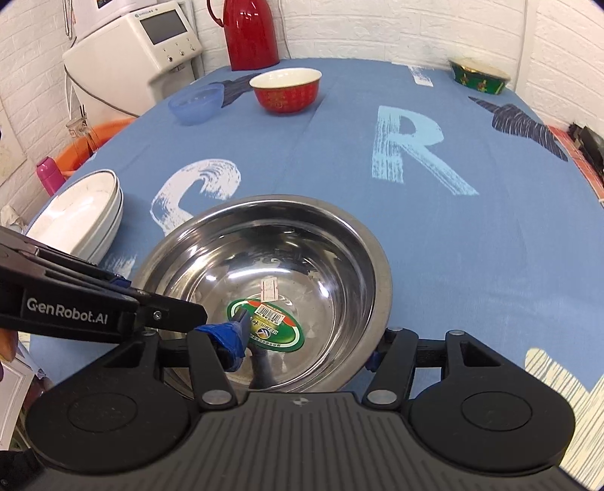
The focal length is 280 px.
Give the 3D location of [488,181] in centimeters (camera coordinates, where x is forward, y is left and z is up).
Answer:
(25.8, -20.7, 7.1)

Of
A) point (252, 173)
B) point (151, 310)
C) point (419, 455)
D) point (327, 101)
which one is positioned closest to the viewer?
point (419, 455)

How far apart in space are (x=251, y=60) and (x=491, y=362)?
0.781 metres

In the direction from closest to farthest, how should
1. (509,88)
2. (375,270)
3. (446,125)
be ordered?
(375,270) → (446,125) → (509,88)

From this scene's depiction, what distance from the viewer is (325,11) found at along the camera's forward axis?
55.6 cm

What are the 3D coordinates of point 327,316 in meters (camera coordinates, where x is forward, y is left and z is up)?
(0.149, -0.014, -0.038)

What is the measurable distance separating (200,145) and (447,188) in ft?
1.035

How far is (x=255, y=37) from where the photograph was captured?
57.5cm

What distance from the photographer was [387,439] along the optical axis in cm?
4.2

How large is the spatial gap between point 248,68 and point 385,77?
0.360 m

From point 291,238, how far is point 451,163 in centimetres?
22.9

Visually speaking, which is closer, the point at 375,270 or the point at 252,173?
the point at 375,270

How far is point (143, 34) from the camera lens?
1.614 feet

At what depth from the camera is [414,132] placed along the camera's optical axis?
1.088 ft

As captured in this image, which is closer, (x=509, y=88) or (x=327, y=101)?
(x=327, y=101)

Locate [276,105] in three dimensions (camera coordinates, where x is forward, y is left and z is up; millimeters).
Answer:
(365, 36, 200)

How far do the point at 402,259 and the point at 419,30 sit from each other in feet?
2.264

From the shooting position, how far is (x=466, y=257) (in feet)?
0.656

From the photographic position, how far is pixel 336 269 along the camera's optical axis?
15.3 cm

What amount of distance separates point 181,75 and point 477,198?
890 mm

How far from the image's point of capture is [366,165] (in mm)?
285

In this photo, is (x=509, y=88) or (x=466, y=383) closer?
(x=466, y=383)

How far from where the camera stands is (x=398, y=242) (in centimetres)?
21.6
